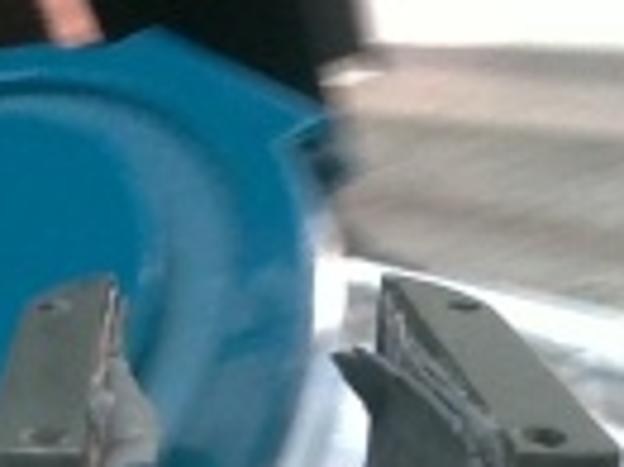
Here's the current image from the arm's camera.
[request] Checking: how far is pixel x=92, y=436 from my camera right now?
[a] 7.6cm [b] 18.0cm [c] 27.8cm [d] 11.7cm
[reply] a
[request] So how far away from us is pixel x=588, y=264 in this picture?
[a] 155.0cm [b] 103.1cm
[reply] a
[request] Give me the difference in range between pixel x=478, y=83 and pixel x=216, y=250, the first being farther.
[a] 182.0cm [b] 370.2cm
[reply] a
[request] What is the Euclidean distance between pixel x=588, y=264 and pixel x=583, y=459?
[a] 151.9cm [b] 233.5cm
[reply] a
